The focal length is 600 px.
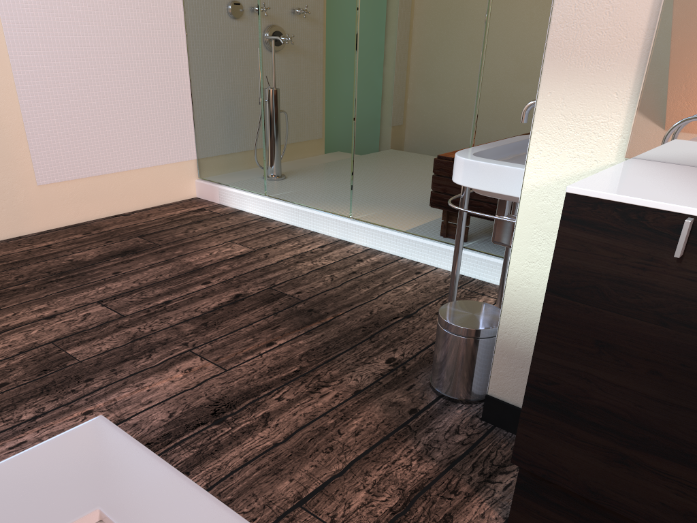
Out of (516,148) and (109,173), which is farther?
(109,173)

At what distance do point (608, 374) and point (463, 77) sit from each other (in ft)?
6.11

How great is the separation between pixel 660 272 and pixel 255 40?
9.60 feet

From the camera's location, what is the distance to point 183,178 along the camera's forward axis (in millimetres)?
4041

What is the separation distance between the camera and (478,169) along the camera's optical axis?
5.79 feet

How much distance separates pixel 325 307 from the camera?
258 cm

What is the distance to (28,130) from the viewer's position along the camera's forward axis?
10.5 ft

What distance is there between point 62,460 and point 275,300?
1966 mm

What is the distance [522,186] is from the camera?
5.03ft

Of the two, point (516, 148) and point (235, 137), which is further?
point (235, 137)

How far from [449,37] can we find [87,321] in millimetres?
1944

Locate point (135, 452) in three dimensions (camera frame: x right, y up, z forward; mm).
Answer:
(-242, -190, 685)

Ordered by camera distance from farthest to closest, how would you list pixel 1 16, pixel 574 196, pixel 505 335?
pixel 1 16
pixel 505 335
pixel 574 196

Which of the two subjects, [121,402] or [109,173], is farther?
[109,173]

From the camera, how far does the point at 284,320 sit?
8.08ft

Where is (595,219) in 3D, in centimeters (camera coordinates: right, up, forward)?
(43, 12, 106)

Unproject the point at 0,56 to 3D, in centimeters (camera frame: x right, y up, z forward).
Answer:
(-173, 114, 300)

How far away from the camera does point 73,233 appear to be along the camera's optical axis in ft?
11.1

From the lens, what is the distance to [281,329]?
2.38 meters

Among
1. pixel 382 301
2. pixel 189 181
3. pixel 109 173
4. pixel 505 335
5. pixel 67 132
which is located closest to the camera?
pixel 505 335

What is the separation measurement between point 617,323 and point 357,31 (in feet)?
7.60

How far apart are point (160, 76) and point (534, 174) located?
291cm

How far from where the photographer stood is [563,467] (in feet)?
4.25
